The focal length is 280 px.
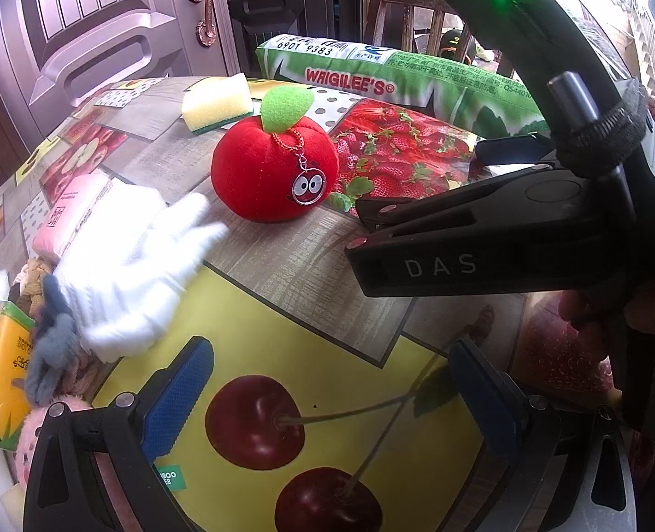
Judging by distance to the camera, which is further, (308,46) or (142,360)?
(308,46)

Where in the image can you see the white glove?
[136,268]

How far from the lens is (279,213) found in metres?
0.141

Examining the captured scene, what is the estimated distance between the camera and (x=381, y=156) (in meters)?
0.181

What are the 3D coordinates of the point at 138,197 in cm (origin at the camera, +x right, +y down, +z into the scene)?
(-12.0, -4.3, 14.8)

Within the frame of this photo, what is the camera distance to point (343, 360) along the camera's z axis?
0.112 meters

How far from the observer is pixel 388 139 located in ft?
0.626

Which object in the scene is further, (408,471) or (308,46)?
(308,46)

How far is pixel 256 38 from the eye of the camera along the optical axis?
131.0 centimetres

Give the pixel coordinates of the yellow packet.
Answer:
(0, 370)

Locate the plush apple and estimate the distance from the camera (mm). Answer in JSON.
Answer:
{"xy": [274, 172], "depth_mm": 124}

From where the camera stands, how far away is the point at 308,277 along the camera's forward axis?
13.5 centimetres

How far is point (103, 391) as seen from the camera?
99 mm

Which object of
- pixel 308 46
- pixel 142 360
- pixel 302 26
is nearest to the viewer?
pixel 142 360

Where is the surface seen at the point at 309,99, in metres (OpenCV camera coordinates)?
(-0.010, -0.091, 0.136)

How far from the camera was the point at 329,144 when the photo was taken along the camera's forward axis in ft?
0.455

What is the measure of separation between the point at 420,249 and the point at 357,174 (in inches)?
4.28

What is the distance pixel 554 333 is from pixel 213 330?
0.167 meters

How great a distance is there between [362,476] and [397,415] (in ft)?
0.093

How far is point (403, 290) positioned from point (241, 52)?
201.7cm
